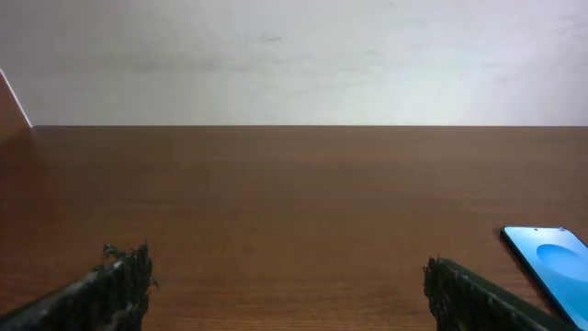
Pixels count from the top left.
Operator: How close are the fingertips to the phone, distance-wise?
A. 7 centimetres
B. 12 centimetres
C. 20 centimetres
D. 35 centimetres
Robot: D
